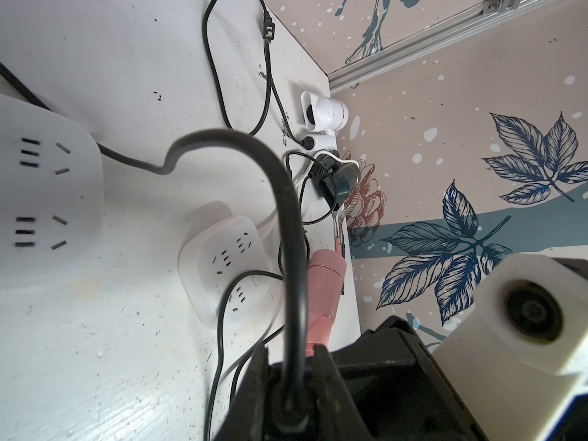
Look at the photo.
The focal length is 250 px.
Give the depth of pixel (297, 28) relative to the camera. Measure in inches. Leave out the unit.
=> 22
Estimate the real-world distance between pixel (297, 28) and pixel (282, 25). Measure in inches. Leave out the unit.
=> 3
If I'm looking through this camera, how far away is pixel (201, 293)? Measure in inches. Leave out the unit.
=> 9
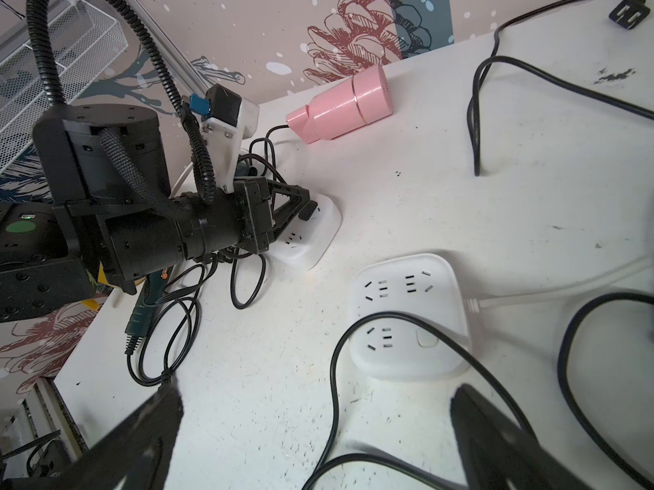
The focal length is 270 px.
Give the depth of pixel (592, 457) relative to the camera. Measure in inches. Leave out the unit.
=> 7
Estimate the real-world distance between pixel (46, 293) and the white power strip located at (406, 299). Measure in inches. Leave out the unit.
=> 11
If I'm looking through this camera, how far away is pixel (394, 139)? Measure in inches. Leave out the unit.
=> 16
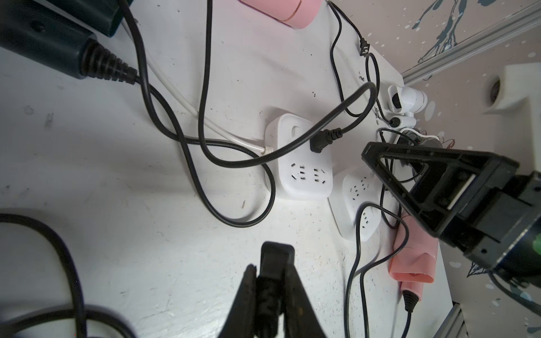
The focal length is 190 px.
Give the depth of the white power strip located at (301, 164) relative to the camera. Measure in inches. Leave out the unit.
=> 9
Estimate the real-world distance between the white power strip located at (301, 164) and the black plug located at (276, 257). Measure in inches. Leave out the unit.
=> 6
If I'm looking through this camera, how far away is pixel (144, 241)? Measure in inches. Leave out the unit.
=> 6
